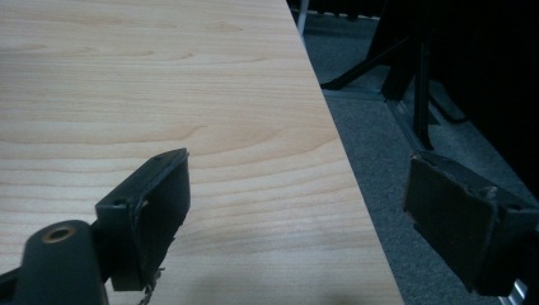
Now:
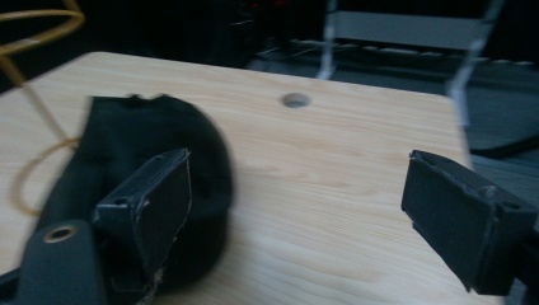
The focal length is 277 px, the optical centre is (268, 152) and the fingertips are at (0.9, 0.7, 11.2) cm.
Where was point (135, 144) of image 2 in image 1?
out of view
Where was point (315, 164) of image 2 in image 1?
[109, 38]
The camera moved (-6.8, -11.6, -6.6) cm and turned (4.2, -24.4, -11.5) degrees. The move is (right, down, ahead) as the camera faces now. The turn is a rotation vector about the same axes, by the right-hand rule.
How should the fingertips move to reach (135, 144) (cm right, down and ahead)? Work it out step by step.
Match in image 1: out of view, so can't triangulate
Depth by eye ≈ 19.0 cm
Right of the camera = (x - centre x) × depth / focal length = (135 - 268) × 19.0 / 277 = -9.1 cm
Down from the camera = (y - centre y) × depth / focal length = (144 - 152) × 19.0 / 277 = -0.5 cm
From the fingertips = (right, down, depth) - fingertips = (-9.1, -0.5, 19.0) - (0.9, 0.7, 11.2) = (-10.0, -1.2, 7.8) cm
Would the fingertips close on that exact spot? no
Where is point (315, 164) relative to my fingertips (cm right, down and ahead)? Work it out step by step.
Match in image 1: (109, 38)
Lens distortion: small
Corrected for the turn = (109, 38) rotated by (-4.2, 24.4, 11.5) degrees = (262, 58)
Disparity in y = 58 - 164 = -106 px
Pixels from centre = 58 - 152 = -94 px
Depth = (focal length × move down - pixels from centre × move ahead) / disparity = (277 × (-11.6) - (-94) × (-6.6)) / (-106) = (-3213.2 - 620.4) / (-106) = -3833.6 / (-106) = 36.2 cm
Right of the camera = (x - centre x) × depth / focal length = (315 - 268) × 36.2 / 277 = 6.1 cm
Down from the camera = (y - centre y) × depth / focal length = (164 - 152) × 36.2 / 277 = 1.6 cm
From the fingertips = (right, down, depth) - fingertips = (6.1, 1.6, 36.2) - (0.9, 0.7, 11.2) = (5.2, 0.9, 25.0) cm
Would the fingertips close on that exact spot? no
